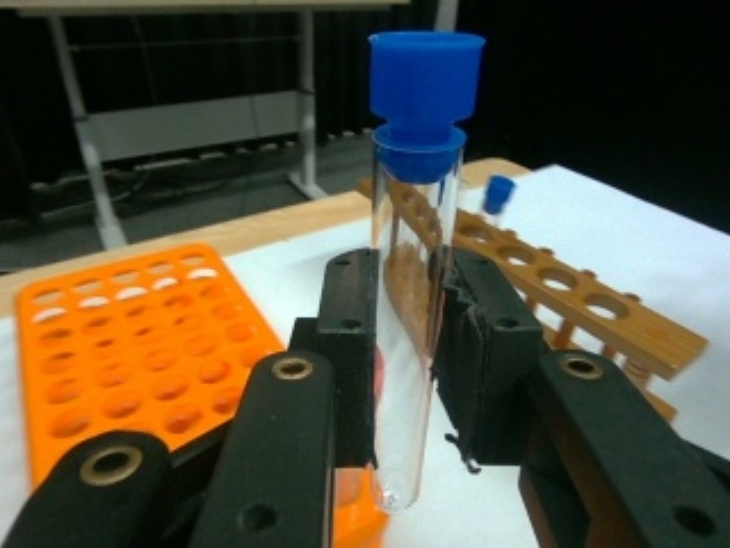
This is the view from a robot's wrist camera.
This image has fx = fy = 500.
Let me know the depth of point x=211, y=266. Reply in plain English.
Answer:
Roughly 33.7 cm.
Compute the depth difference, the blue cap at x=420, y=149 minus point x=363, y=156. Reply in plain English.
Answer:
I'd say -232.7 cm.
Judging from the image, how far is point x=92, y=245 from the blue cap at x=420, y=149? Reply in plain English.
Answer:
It's about 180.5 cm.
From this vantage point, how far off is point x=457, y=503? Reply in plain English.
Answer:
It's roughly 25.2 cm from the lens.
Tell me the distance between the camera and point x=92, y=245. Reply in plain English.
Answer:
Close to 162.2 cm.
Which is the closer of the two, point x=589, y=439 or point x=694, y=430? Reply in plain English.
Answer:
Point x=589, y=439 is closest.
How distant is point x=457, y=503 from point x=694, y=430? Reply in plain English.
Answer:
Looks like 16.1 cm.
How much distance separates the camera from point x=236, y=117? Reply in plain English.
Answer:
173.9 cm, roughly.
